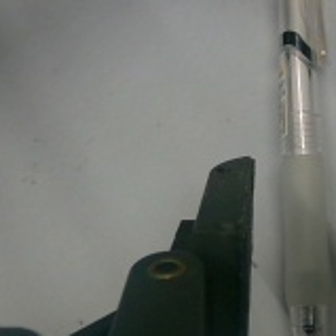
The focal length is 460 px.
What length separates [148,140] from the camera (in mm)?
147

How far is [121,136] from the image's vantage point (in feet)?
0.496

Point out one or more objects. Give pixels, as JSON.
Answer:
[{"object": "clear plastic pen", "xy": [301, 127]}]

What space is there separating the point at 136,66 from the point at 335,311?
0.341 feet

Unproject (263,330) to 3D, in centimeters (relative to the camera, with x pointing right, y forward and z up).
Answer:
(2.3, 10.7, -3.9)

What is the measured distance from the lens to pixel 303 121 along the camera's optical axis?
0.117m

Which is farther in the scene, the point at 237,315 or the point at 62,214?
the point at 62,214

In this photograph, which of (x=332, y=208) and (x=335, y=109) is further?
(x=335, y=109)

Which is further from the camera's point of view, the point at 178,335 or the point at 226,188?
the point at 226,188

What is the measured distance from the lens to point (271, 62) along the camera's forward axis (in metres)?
0.145

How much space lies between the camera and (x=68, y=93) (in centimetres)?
16.6

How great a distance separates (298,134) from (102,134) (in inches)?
2.67

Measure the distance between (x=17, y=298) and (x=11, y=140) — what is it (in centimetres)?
5.4

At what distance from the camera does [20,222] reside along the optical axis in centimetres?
15.0

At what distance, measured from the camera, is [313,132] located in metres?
0.118

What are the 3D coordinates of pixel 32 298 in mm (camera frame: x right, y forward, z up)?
(-36, 138, -37)

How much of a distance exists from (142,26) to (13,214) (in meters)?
0.077

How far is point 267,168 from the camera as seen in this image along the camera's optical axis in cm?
12.4
